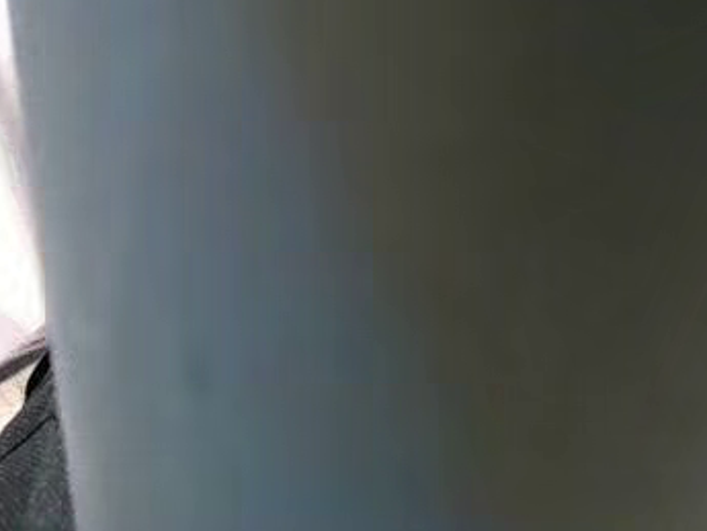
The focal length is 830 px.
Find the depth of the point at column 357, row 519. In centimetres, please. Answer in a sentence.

That's 5.6 centimeters.

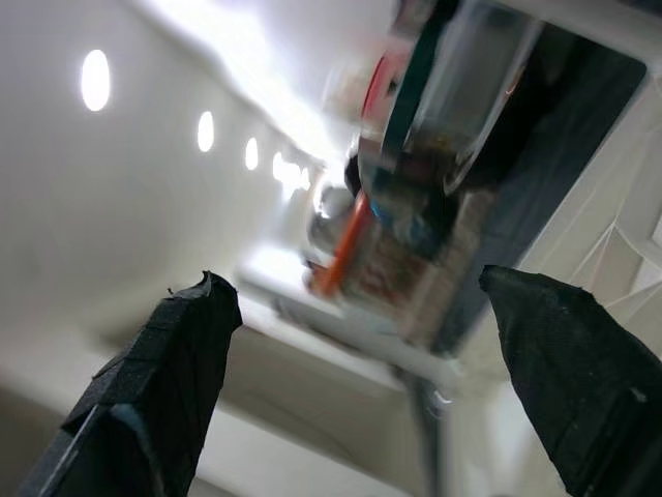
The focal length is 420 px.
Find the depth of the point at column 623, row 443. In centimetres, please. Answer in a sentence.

That's 6.2 centimeters.

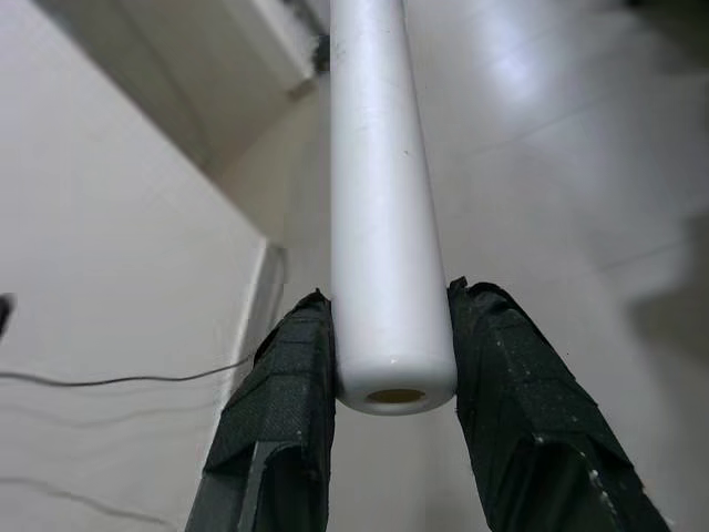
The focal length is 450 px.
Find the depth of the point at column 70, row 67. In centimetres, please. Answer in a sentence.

That's 93.0 centimeters.

